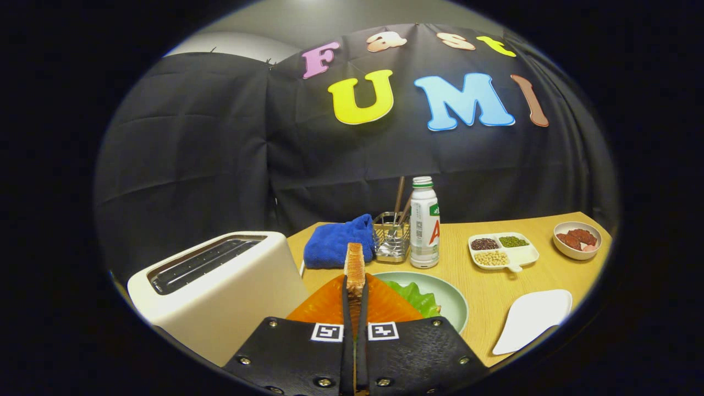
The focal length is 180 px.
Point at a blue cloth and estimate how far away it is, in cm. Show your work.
Location: (335, 247)
Opposite edges: (303, 254), (376, 235)
Span in the image = √((376 − 303)² + (254 − 235)²) = 75 px
Real span ≈ 17.4 cm
Depth = focal length × real span / span in the image = 180 × 17.4 / 75 = 41.8 cm
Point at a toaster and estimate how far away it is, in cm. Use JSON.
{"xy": [220, 286], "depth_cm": 8.5}
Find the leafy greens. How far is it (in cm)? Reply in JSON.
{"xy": [414, 297], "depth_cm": 21.3}
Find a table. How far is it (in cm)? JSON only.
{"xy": [484, 269], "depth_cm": 26.8}
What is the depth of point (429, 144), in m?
0.609
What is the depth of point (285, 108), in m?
0.861
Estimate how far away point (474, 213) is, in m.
0.581
